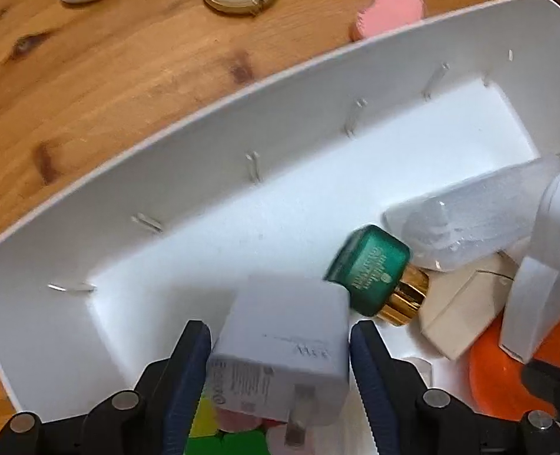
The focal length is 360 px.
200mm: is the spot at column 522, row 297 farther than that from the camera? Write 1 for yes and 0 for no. 0
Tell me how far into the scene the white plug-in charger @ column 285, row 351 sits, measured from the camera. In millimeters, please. 104mm
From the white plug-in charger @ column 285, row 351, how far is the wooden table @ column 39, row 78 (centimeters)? 24.0cm
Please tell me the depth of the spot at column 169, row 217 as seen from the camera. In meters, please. 0.176m
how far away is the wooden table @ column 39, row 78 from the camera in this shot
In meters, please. 0.197m
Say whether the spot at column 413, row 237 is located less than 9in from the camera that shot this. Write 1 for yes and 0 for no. 1
